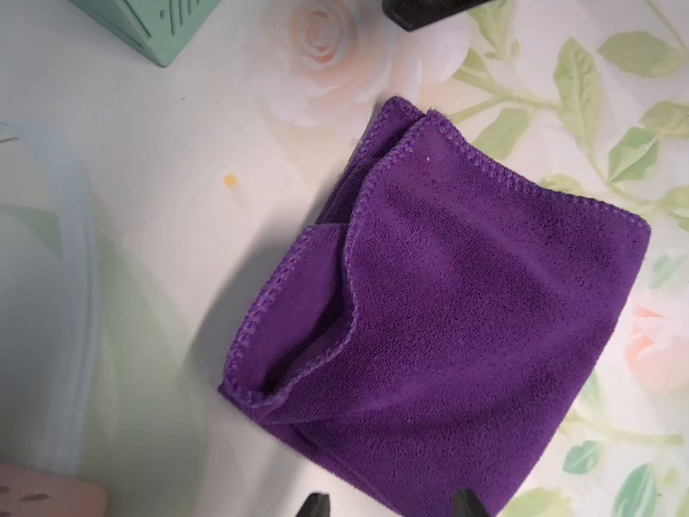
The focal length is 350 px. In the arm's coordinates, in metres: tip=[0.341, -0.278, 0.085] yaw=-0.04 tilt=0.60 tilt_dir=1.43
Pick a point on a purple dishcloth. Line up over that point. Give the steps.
Purple dishcloth: at (424, 333)
Going straight down, the gripper lands at: (385, 424)
Offset right in the picture ≈ 0.018 m
Offset up in the picture ≈ 0.037 m
Picture right, in the arm's axes = (cos(yaw), sin(yaw)) = (cos(-0.04), sin(-0.04)) = (0.999, -0.040)
Picture up, in the arm's axes = (-sin(yaw), cos(yaw)) = (0.040, 0.999)
Move = offset right * picture right + offset up * picture up = 0.018 * (0.999, -0.040) + 0.037 * (0.040, 0.999) = (0.019, 0.036) m
Goal = tip + move = (0.341, -0.278) + (0.019, 0.036) = (0.360, -0.242) m
Length of the move = sqrt(0.019^2 + 0.036^2) = 0.041 m
Lined up before the move (within 0.02 m)? 0.041 >= 0.02, so no
